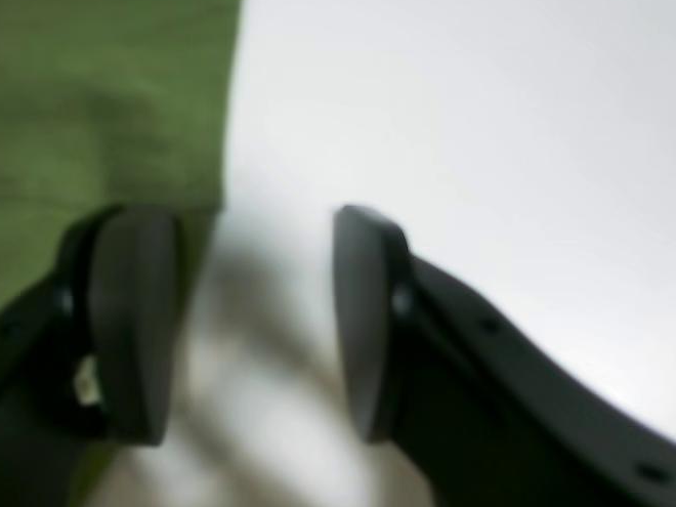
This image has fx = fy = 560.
More than 0.3 metres between the camera and pixel column 643, row 279?
No.

Give an estimate of the distance between pixel column 564, row 333 and pixel column 254, row 150.
0.082 metres.

Tell me the distance from the viewpoint to pixel column 254, row 150.
0.142 metres.

